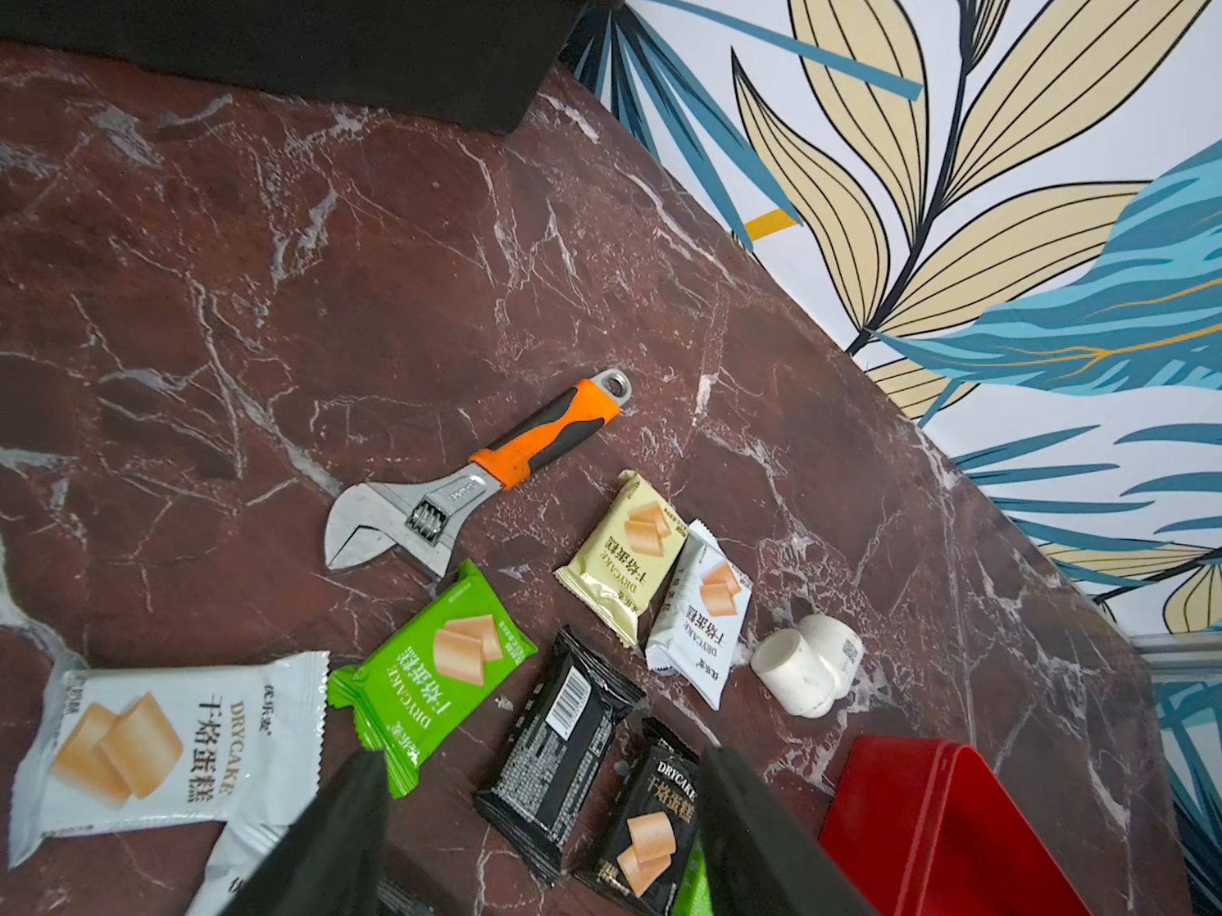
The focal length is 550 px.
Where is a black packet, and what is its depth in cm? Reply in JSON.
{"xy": [529, 800], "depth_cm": 23.2}
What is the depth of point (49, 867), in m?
0.171
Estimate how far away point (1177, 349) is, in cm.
42.9
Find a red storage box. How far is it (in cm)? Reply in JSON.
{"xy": [928, 835], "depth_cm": 28.0}
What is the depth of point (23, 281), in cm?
21.5
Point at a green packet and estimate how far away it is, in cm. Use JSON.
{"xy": [452, 654], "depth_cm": 23.6}
